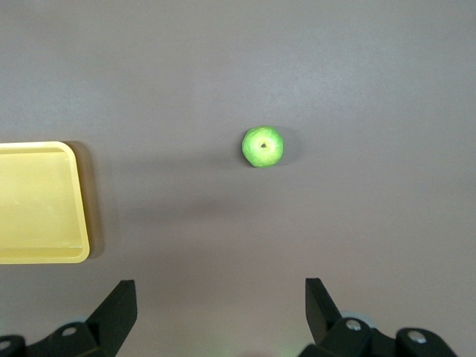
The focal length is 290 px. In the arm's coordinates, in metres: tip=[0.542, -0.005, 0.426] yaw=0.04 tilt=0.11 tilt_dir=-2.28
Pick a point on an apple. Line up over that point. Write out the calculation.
Apple: at (262, 146)
Where the gripper would land: (248, 167)
Gap right in the image ≈ 0.026 m
Gap up in the image ≈ 0.047 m
Image right, in the arm's axes = (cos(yaw), sin(yaw)) = (cos(0.04), sin(0.04)) = (0.999, 0.040)
Image up, in the arm's axes = (-sin(yaw), cos(yaw)) = (-0.040, 0.999)
Move = gap right * image right + gap up * image up = 0.026 * (0.999, 0.040) + 0.047 * (-0.040, 0.999) = (0.024, 0.048) m
Goal = tip + move = (0.542, -0.005) + (0.024, 0.048) = (0.566, 0.043) m
Length of the move = sqrt(0.024^2 + 0.048^2) = 0.054 m
Lined up to begin with (within 0.02 m)? 0.054 >= 0.02, so no
